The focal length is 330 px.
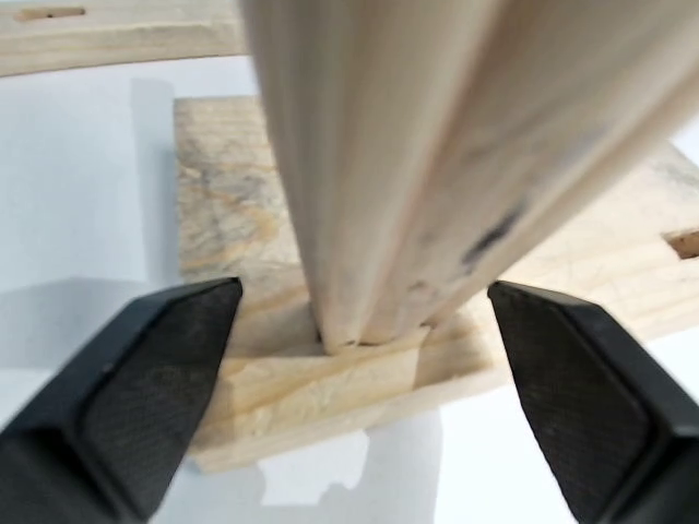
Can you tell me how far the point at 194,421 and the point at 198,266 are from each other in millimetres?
52

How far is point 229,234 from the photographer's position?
4.54 inches

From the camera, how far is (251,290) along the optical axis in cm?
10.7

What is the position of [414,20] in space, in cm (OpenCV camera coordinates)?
(0.6, -2.5, 3.1)

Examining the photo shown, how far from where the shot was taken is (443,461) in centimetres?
11.6

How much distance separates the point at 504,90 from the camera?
1.54 inches

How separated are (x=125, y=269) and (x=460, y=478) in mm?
155

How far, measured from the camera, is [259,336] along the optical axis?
101 mm

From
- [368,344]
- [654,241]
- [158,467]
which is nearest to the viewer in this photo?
[158,467]

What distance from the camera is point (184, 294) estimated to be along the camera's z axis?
0.075m

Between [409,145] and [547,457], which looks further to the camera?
[547,457]

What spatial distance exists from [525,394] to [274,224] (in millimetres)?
92

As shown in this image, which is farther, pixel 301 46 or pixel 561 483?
pixel 561 483

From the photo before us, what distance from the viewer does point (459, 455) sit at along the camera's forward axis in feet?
0.384

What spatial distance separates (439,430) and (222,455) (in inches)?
2.89

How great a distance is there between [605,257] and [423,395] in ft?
0.302

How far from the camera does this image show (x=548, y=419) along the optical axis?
7.1cm

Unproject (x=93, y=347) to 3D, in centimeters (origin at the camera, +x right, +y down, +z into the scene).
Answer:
(-4.6, 1.2, 5.8)

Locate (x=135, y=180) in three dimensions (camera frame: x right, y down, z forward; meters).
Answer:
(-0.109, -0.050, 0.167)

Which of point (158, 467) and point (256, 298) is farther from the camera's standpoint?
point (256, 298)

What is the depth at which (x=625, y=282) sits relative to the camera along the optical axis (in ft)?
0.405

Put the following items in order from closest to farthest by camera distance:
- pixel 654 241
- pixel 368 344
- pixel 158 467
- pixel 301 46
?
pixel 301 46 → pixel 158 467 → pixel 368 344 → pixel 654 241
